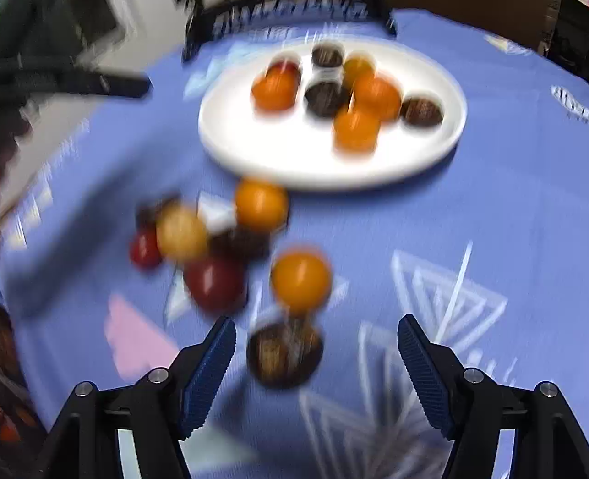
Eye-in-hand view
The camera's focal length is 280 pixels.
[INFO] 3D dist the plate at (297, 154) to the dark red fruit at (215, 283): 0.130 metres
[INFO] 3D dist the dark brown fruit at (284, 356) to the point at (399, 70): 0.315 metres
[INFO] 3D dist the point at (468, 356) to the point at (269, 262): 0.144 metres
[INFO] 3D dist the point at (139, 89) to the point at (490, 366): 0.286 metres
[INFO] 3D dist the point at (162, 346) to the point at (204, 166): 0.166 metres
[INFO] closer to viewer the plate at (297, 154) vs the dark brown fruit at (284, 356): The dark brown fruit
